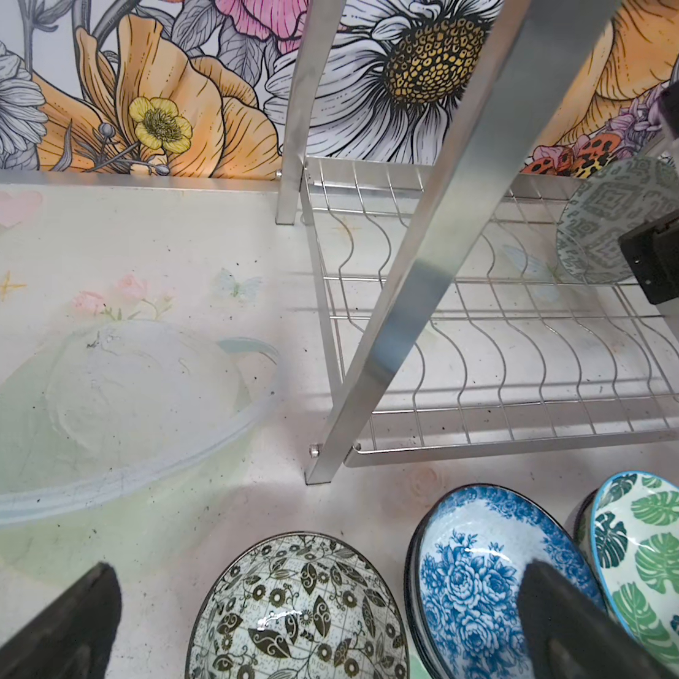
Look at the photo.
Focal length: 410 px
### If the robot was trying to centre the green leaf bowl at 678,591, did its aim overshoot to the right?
no

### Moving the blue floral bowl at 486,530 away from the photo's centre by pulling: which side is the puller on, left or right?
right

